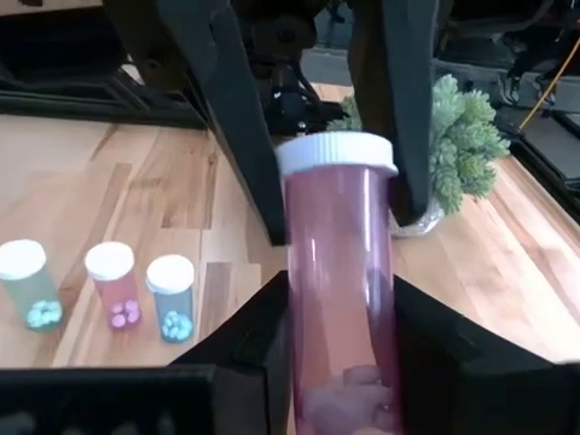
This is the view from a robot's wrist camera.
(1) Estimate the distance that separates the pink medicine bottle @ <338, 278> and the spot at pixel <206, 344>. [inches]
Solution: Around 1.2 inches.
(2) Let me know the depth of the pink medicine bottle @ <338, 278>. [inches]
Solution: Roughly 3.3 inches from the viewpoint.
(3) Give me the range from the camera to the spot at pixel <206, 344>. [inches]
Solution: Somewhere near 2.6 inches.
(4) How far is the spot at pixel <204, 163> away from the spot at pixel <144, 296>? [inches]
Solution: They're about 7.0 inches apart.
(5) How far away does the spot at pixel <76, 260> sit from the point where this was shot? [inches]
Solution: About 12.1 inches.
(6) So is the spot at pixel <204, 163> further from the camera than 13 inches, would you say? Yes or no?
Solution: yes
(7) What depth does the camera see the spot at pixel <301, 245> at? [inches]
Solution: I'd estimate 3.5 inches.
